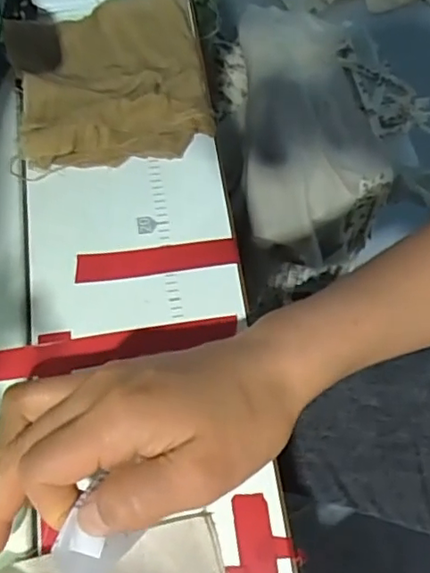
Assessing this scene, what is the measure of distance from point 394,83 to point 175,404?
2.259ft

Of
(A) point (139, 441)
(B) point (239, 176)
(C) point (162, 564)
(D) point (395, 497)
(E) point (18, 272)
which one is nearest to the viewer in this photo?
(A) point (139, 441)

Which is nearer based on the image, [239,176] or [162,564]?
[162,564]

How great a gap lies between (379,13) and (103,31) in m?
1.29

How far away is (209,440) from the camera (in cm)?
23.1

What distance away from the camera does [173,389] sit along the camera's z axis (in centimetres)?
24.0

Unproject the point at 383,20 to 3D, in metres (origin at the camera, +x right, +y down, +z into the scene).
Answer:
(0.431, -0.681, 1.458)

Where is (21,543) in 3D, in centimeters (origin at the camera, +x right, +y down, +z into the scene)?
(-9.2, 12.3, 28.1)

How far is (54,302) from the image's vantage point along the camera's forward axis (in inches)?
12.80

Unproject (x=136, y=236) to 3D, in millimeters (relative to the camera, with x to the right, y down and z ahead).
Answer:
(-46, -30, 341)

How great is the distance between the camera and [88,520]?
0.780 feet

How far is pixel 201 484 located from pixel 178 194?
0.18 m

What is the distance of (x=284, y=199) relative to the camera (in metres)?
0.69

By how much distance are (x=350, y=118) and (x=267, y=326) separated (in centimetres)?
53.7

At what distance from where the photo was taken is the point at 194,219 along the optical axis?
346mm

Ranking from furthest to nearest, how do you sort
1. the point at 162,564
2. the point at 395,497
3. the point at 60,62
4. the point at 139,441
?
the point at 395,497
the point at 60,62
the point at 162,564
the point at 139,441

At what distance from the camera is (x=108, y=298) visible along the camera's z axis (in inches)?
12.87

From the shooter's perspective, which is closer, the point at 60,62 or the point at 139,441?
the point at 139,441

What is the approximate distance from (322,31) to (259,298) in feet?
1.43

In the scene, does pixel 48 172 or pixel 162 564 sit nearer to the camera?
pixel 162 564

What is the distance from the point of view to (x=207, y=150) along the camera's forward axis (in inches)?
14.52

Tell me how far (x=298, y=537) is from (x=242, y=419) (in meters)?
0.80

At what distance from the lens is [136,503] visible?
22.0 centimetres
